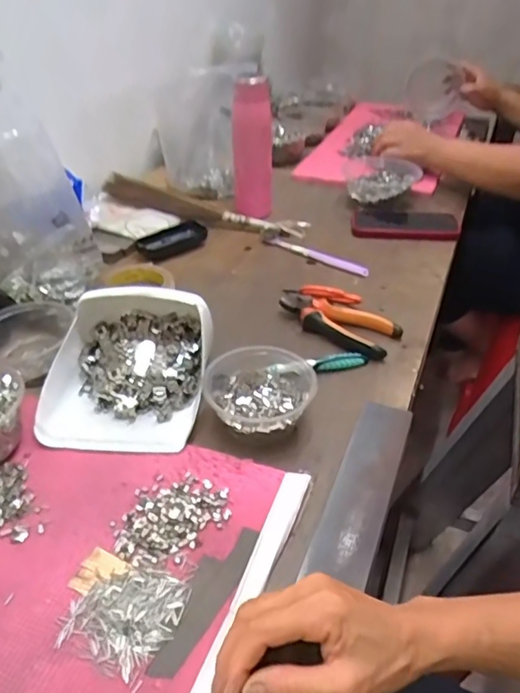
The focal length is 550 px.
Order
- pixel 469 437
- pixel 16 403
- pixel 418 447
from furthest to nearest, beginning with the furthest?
1. pixel 418 447
2. pixel 469 437
3. pixel 16 403

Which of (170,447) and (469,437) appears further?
(469,437)

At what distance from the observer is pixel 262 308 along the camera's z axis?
28.79 inches

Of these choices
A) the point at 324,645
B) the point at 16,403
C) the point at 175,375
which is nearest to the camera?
the point at 324,645

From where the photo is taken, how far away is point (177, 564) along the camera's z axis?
1.373ft

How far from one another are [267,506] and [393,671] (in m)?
0.164

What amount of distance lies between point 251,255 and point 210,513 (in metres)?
0.482

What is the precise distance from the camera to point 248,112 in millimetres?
849

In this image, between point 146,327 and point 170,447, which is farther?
point 146,327

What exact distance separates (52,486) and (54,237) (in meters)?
0.345

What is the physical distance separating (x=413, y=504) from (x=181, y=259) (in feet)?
2.117

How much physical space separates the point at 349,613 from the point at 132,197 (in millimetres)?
772

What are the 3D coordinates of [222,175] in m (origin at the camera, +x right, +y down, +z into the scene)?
(-0.069, -0.311, 1.005)

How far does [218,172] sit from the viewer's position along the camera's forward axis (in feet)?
3.296

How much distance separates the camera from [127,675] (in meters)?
0.358

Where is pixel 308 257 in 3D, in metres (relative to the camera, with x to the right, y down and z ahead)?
(0.072, -0.133, 0.826)

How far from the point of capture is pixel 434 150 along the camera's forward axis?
1018 millimetres

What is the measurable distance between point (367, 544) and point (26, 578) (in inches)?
10.24

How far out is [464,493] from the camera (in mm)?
1010

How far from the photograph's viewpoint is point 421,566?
1201 millimetres

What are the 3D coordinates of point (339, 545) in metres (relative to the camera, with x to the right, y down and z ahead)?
(0.063, 0.157, 0.437)

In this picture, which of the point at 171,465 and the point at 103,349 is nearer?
the point at 171,465

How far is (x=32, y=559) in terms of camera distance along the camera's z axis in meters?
0.426
